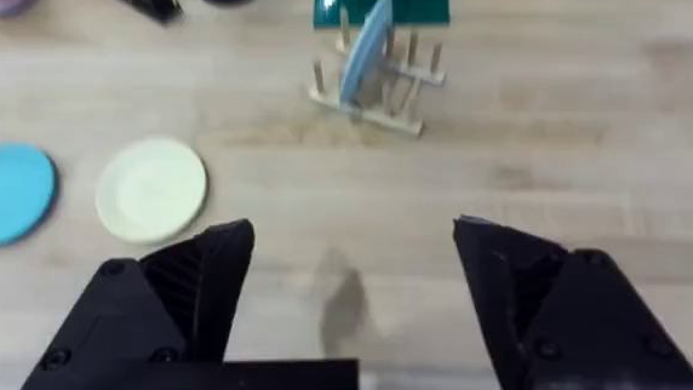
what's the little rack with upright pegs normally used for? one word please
drying

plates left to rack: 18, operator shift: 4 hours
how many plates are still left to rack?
there are 18 plates left to rack.

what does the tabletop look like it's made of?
light-coloured wood

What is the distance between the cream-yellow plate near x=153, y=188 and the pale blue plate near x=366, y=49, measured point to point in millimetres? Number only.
261

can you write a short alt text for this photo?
a robot gripper hovers over a table with some plates and a small dish rack.

